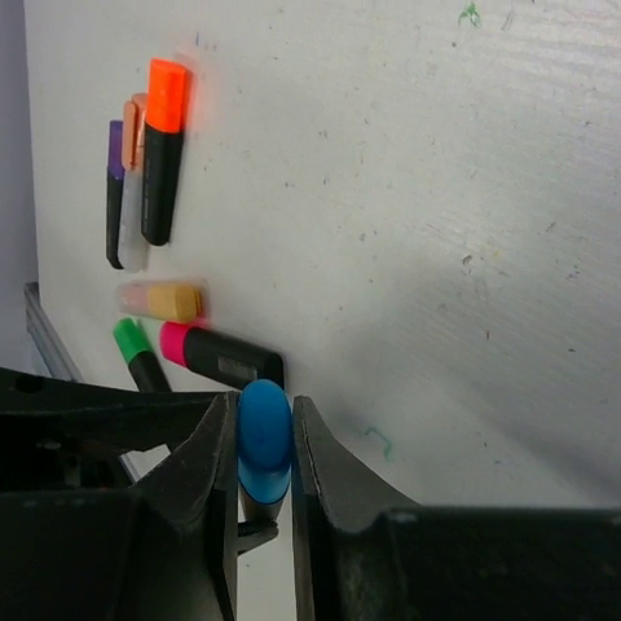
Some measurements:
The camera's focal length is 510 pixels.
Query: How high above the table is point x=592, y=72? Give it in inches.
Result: 0.0
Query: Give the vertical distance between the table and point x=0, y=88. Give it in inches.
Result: 0.7
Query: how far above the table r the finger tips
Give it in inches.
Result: 2.3
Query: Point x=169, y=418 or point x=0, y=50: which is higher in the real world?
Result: point x=169, y=418
